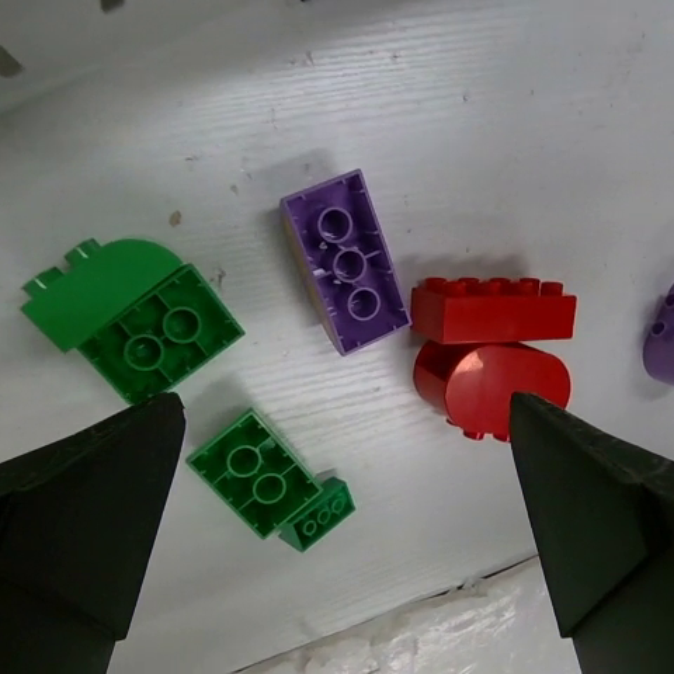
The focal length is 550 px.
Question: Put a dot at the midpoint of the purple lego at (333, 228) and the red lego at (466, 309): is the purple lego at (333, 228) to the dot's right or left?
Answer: Left.

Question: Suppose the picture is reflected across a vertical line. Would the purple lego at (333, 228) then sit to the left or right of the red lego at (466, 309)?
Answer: Right.

